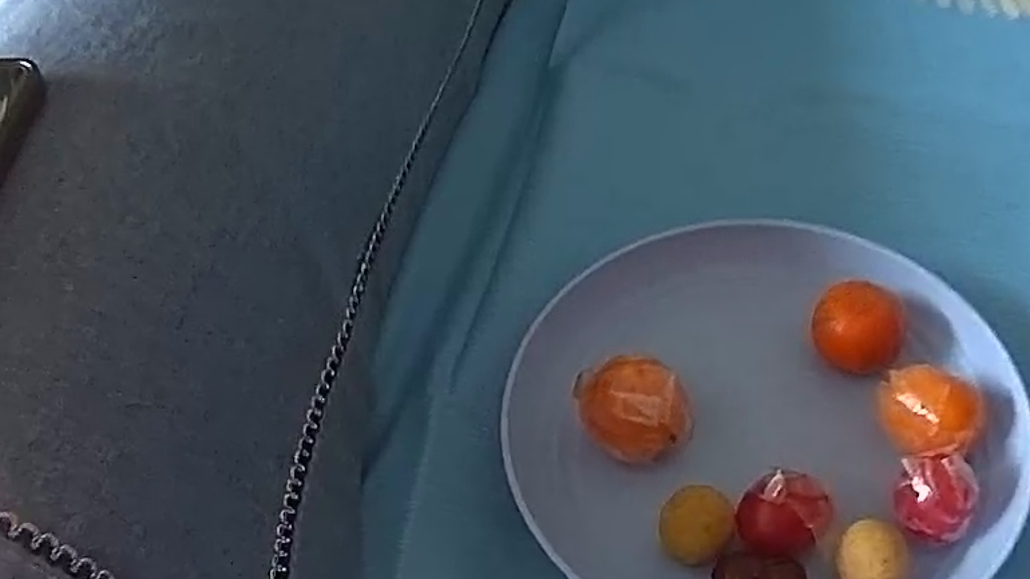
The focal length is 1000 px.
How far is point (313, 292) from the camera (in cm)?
33.9
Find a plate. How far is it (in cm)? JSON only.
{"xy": [714, 298], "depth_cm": 40.0}
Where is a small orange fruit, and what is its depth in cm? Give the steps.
Location: (855, 328)
Edge pixels: (858, 280), (858, 375)
Apparent size = 375 - 280 = 95 px
Real size ~ 3.7 cm
Depth = focal length * real size / apparent size = 1000 * 3.7 / 95 = 38.9 cm
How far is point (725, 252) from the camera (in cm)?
40.7
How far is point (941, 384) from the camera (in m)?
0.350
